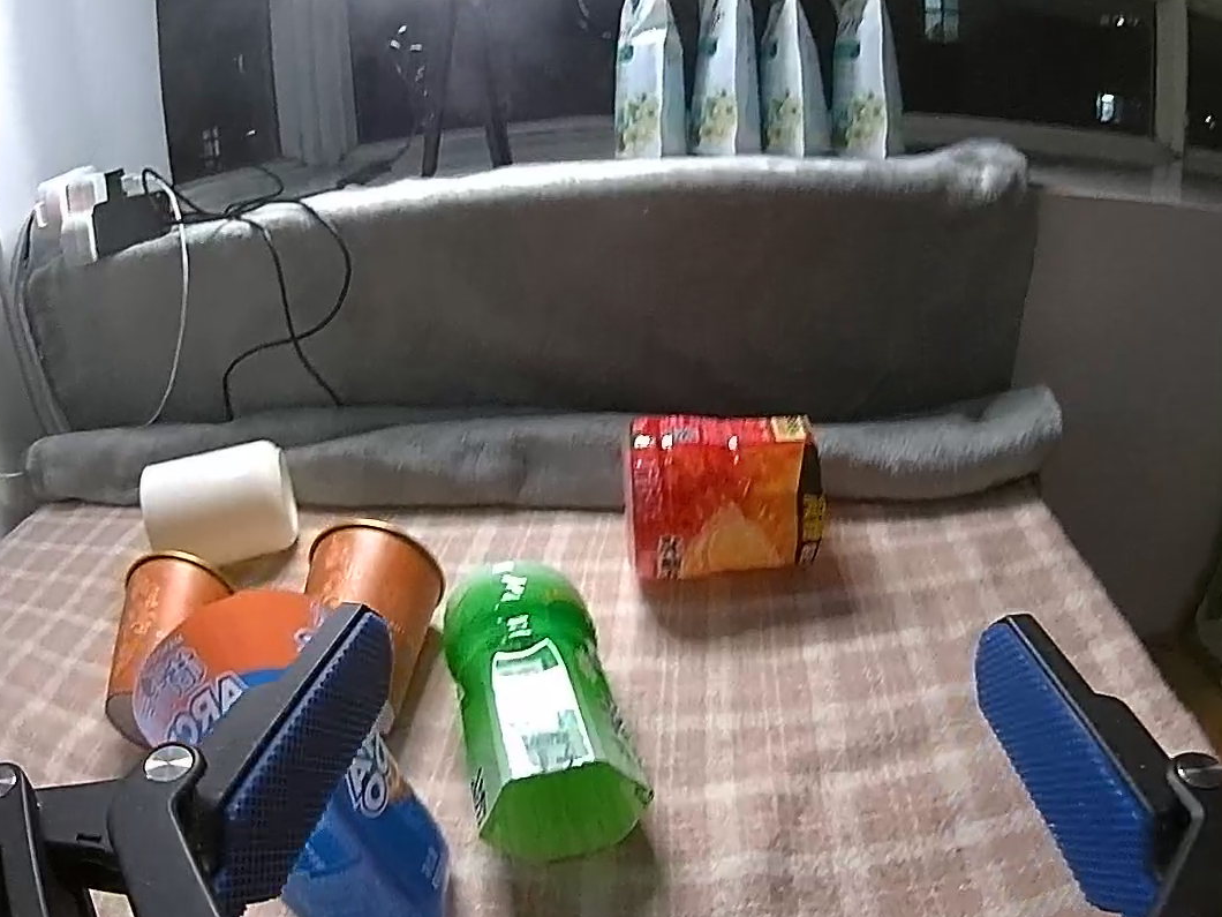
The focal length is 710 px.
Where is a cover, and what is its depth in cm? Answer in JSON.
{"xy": [849, 897], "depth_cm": 19.8}
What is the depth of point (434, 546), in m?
0.407
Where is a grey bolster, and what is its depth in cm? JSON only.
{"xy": [503, 298], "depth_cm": 43.8}
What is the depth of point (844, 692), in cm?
29.1
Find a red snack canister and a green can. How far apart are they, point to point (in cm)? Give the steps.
Red snack canister: at (728, 494), depth ~ 33.1 cm
Green can: at (543, 724), depth ~ 21.3 cm
Gap in the image plane ~ 9.3 cm
Depth gap = 33.1 - 21.3 = 11.8 cm
Straight-line distance = sqrt(gap in the image plane**2 + depth gap**2) = sqrt(9.3**2 + 11.8**2) = 15.0 cm
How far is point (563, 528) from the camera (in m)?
0.419
